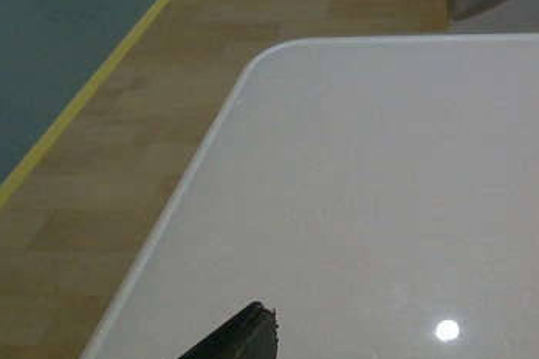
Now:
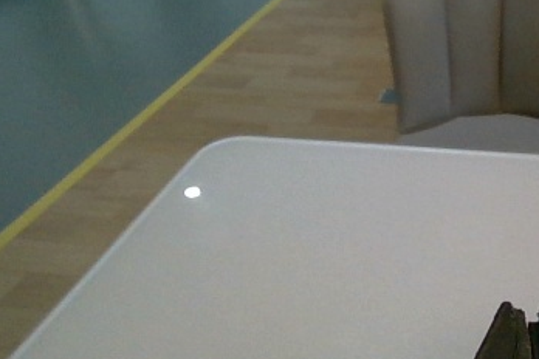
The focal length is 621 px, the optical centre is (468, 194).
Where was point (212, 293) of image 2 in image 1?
[329, 265]
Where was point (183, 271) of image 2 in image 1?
[279, 236]
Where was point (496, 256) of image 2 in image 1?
out of view
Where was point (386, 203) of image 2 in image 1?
[524, 115]
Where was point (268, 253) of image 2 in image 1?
[387, 199]
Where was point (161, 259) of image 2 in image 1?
[244, 220]
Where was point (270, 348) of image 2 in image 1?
[436, 345]
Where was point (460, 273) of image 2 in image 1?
out of view
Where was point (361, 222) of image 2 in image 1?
[500, 144]
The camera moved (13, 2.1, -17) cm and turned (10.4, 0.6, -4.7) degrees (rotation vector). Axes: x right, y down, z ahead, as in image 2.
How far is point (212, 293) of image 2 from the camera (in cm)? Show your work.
Match in image 1: (329, 265)
Lens distortion: small
Without the rotation = (329, 265) rotated by (-10.4, -0.6, 4.7) degrees = (307, 371)
Parallax in x = 307 - 212 = 95 px
Pixels from centre = 307 - 468 = -161 px
Depth = (focal length · move right - pixels from centre · move ahead) / parallax = (621 · 13 - (-161) · (-17)) / 95 = (8073 - 2737) / 95 = 5336 / 95 = 56.2 cm
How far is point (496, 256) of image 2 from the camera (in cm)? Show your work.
Match in image 1: out of view, so can't triangulate
Estimated depth ≈ 60.0 cm
